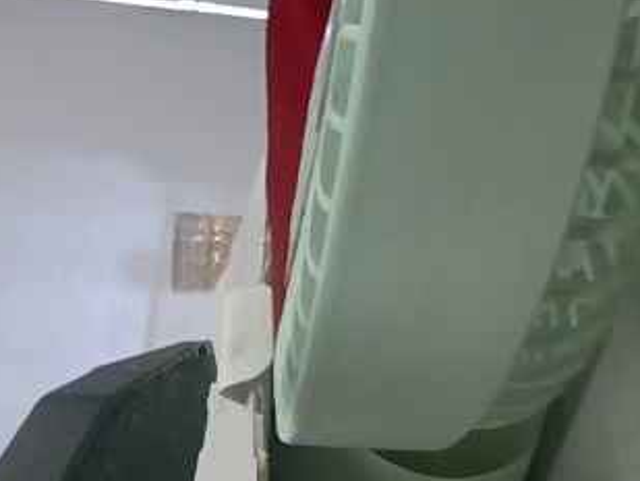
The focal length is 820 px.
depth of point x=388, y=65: 8.4 cm
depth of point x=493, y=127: 8.7 cm
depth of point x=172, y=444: 9.1 cm
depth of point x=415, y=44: 8.4 cm
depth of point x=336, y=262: 9.4 cm
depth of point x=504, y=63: 8.5 cm
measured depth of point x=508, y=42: 8.4 cm
